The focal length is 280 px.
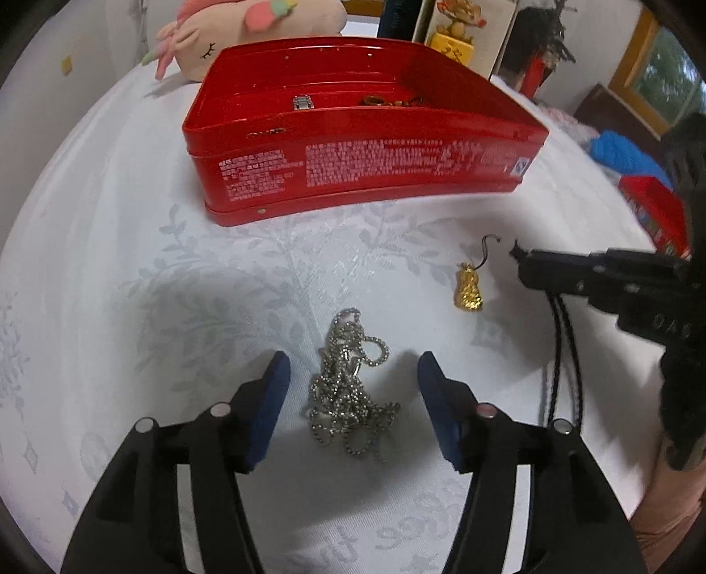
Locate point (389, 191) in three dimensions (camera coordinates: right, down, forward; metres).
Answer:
(0.024, -0.062, 0.169)

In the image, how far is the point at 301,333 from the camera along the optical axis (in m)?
0.13

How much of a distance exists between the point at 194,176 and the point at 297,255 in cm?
11.6

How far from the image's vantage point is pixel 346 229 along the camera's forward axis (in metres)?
0.16

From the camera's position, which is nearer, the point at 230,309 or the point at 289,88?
the point at 230,309

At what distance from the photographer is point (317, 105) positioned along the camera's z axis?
23.8 cm

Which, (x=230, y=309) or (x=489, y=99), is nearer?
(x=230, y=309)

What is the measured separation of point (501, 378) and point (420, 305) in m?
0.06

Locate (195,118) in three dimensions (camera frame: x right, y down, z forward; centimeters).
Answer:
(-9.0, -9.7, 11.6)

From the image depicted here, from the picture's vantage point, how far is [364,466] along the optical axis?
10.1cm

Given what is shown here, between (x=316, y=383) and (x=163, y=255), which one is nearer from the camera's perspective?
(x=316, y=383)

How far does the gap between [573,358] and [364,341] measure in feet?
0.46

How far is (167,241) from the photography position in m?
0.14

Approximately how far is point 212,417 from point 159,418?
0.209 feet

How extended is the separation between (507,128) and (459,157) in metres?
0.04

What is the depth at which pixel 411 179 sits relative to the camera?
164 mm

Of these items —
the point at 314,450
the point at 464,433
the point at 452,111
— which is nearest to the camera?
the point at 464,433

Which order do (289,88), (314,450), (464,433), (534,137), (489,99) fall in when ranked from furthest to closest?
(289,88) → (489,99) → (534,137) → (314,450) → (464,433)

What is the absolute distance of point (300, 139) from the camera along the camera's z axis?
0.12 metres

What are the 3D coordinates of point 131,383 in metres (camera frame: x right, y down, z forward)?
(-0.117, 0.050, 0.103)

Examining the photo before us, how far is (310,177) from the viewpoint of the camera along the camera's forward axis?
5.56 inches

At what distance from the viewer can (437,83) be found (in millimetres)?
249
